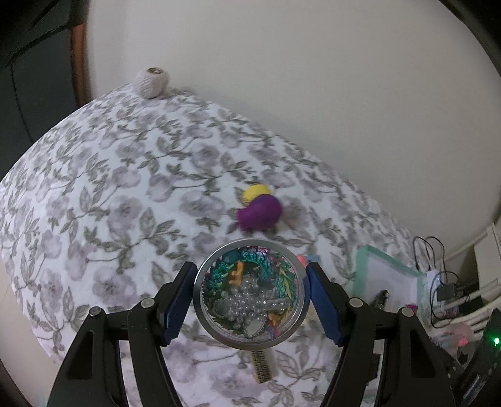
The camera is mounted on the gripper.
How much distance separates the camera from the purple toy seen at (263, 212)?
Depth: 27.6 centimeters.

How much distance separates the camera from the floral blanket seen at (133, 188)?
Depth: 29.0 centimeters.

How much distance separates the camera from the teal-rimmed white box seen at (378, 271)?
Depth: 32.8 centimeters.

